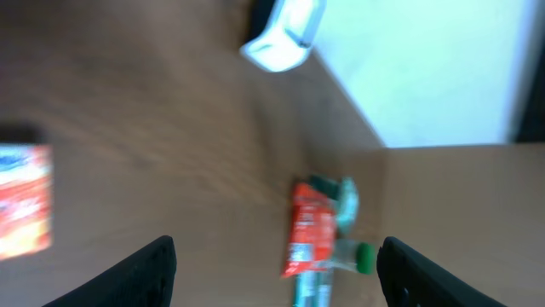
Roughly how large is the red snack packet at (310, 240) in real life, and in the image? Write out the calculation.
Real size ≈ 14.2 cm
Edges: (306, 269), (317, 192)
Size in pixels = √((317 − 306)² + (269 − 192)²) = 78 px
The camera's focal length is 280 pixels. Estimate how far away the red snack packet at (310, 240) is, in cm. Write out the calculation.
Distance from the camera = focal length × real size / size in pixels = 280 × 14.2 / 78 = 51.0 cm
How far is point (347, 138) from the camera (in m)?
0.748
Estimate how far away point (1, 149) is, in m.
0.177
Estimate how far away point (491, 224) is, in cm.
80.4
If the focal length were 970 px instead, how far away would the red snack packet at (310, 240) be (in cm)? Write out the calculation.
Distance from the camera = focal length × real size / size in pixels = 970 × 14.2 / 78 = 176.6 cm
